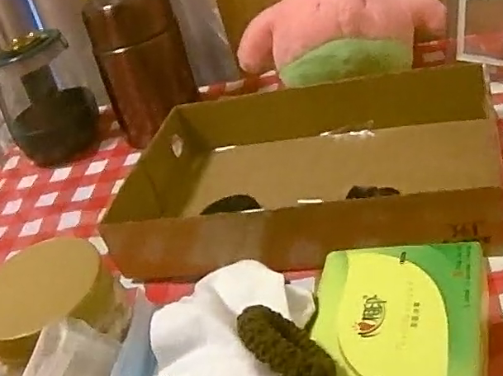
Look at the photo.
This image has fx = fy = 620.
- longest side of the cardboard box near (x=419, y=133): 33.6 cm
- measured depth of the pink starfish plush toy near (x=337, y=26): 58.6 cm
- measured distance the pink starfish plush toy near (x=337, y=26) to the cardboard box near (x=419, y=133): 13.7 cm
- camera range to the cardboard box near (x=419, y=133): 57.2 cm
